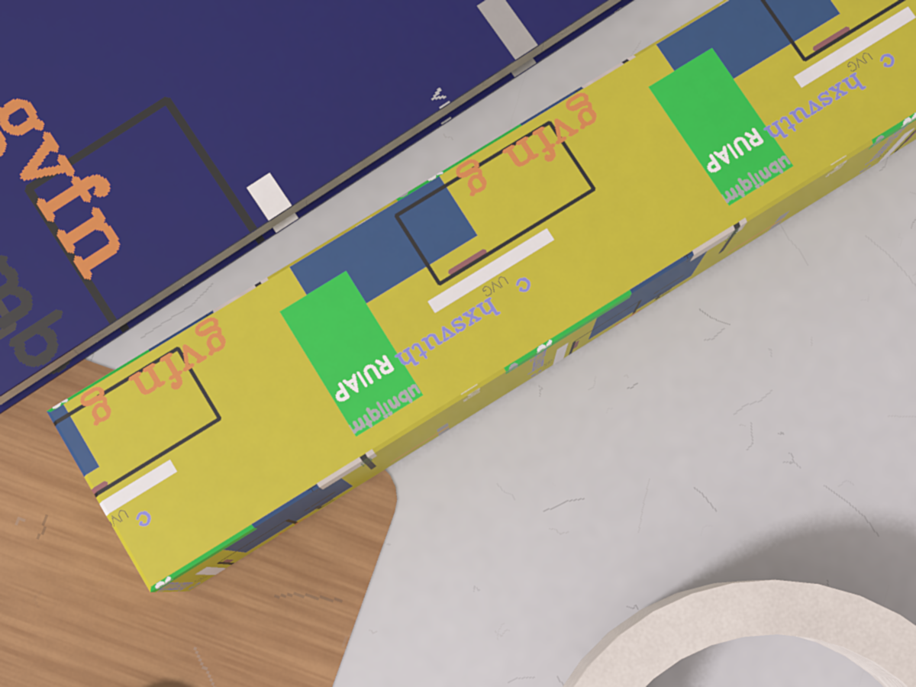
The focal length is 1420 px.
nearest to cam (the spot at pixel (221, 489)|the spot at pixel (104, 32)): The spot at pixel (221, 489).
spatial distance the spot at pixel (214, 389) to the spot at pixel (865, 117): 14.0 cm.
camera range to the spot at pixel (214, 389): 27.8 cm.
the spot at pixel (865, 117) depth value: 28.4 cm.
depth reading for the spot at pixel (441, 186): 28.4 cm.
the spot at pixel (362, 475) distance from viewpoint: 29.6 cm.
the spot at pixel (311, 466) depth (from camera): 27.5 cm.
